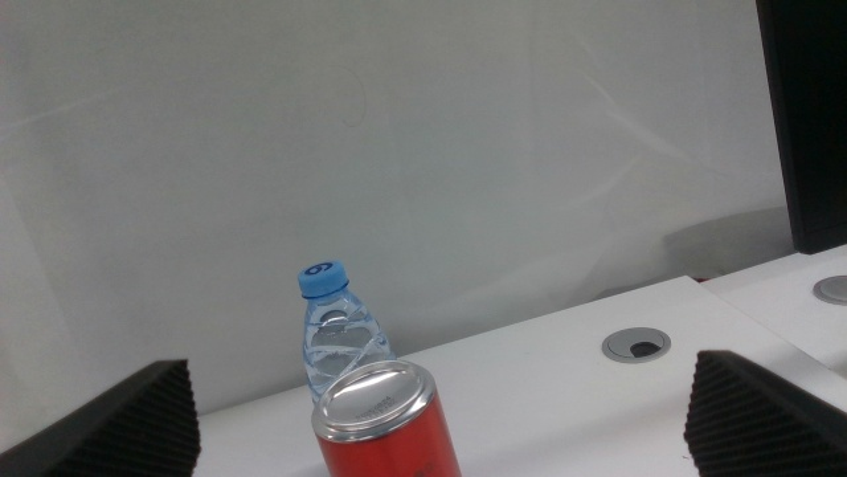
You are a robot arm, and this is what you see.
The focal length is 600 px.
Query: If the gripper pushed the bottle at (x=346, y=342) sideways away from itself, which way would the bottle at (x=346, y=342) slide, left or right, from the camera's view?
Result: Left
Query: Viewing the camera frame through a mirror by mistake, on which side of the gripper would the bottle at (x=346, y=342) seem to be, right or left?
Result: Right
